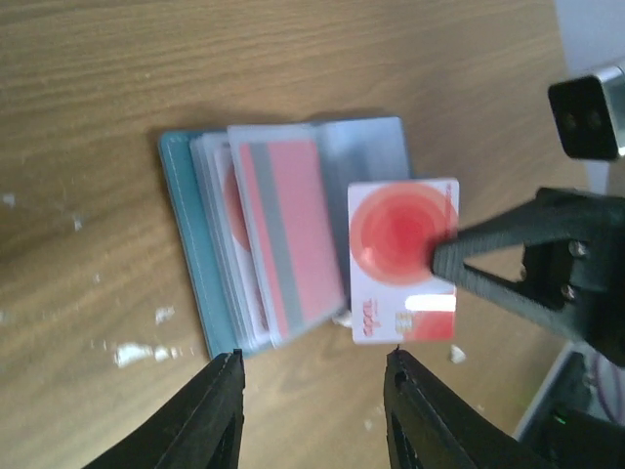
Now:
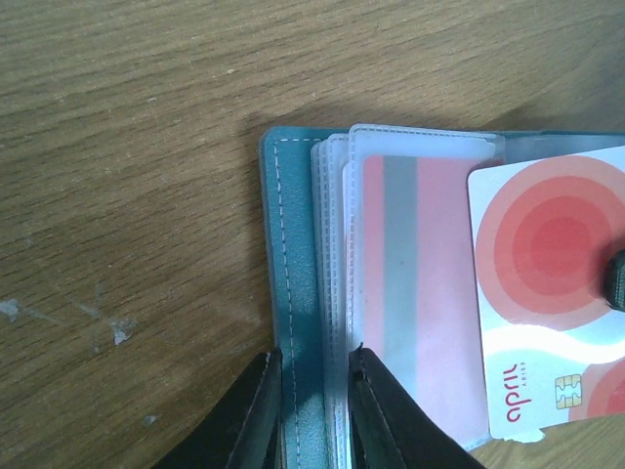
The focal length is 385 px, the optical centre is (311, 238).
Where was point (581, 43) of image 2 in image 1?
[371, 78]
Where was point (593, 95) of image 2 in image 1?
[381, 110]
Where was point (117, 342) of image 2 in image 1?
[76, 228]
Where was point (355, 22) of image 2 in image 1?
[225, 54]
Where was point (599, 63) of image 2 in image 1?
[384, 91]
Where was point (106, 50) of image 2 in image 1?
[72, 57]
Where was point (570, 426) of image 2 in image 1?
hidden
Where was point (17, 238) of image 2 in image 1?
[16, 159]
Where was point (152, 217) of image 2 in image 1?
[99, 155]
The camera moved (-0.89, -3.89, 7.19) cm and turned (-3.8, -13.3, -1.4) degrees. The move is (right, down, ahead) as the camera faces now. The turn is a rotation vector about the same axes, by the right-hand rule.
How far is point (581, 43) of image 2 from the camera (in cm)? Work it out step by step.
In image 1: (371, 78)
Lens distortion: small
Without the rotation = (371, 78) rotated by (3.8, 13.3, 1.4) degrees = (476, 37)
Disparity in x = 476 - 581 = -105 px
Pixels from centre = 476 - 311 = 165 px
Depth = (focal length * move right - pixels from centre * move ahead) / disparity = (385 * (-0.89) - 165 * 7.19) / (-105) = (-342.65 - 1186.35) / (-105) = -1529 / (-105) = 14.6 cm
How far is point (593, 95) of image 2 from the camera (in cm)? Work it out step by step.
In image 1: (381, 110)
Lens distortion: small
Without the rotation = (381, 110) rotated by (3.8, 13.3, 1.4) degrees = (486, 73)
Disparity in x = 486 - 593 = -107 px
Pixels from centre = 486 - 311 = 175 px
Depth = (focal length * move right - pixels from centre * move ahead) / disparity = (385 * (-0.89) - 175 * 7.19) / (-107) = (-342.65 - 1258.25) / (-107) = -1600.9 / (-107) = 15.0 cm
